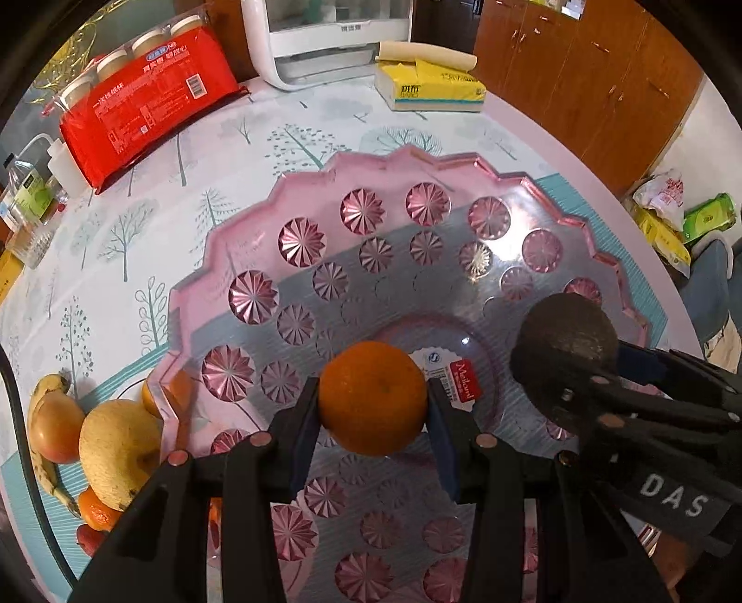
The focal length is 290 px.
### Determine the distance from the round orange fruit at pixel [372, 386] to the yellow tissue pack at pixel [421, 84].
Just about 35.7cm.

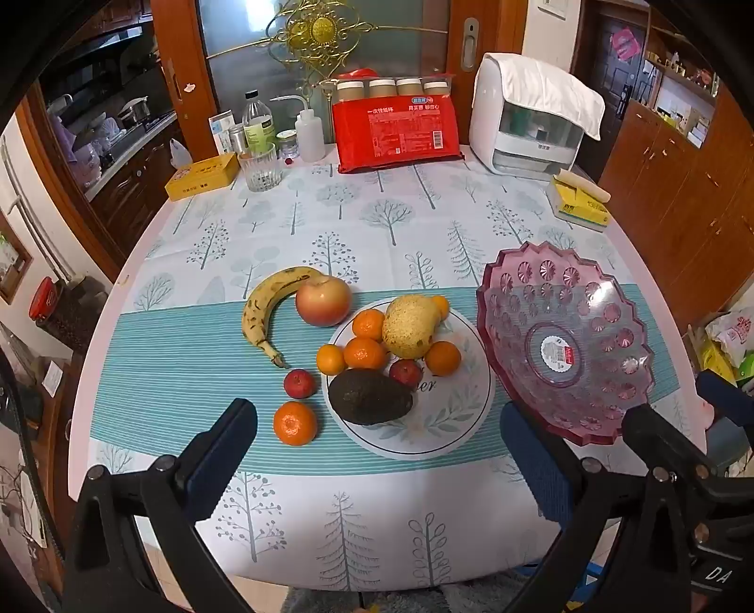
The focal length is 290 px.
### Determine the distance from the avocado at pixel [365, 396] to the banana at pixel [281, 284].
Just about 19.3cm.

